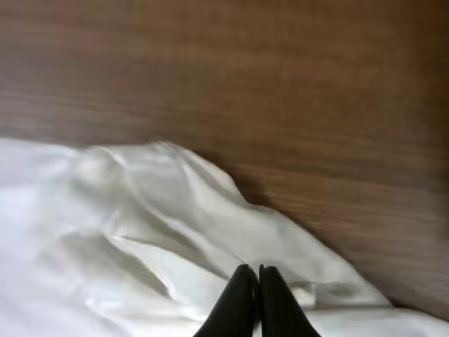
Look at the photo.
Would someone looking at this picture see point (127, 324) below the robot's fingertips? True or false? True.
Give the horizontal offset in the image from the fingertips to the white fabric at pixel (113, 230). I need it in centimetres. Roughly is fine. The left/right displacement of the white fabric relative to the tool tip is 8 centimetres to the left.
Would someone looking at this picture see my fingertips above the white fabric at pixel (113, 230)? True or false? False.
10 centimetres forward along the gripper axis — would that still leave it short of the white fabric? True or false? False
